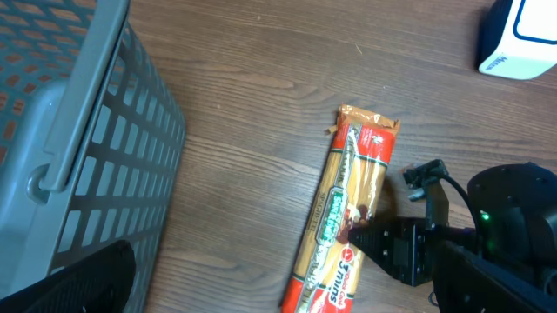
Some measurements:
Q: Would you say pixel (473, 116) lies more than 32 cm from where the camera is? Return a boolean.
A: true
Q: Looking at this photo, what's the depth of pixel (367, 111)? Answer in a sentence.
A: It's about 42.0 cm away.
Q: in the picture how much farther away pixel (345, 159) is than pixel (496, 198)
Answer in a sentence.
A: I'd say 17.4 cm.
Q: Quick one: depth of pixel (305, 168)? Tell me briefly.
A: 42.3 cm or so.
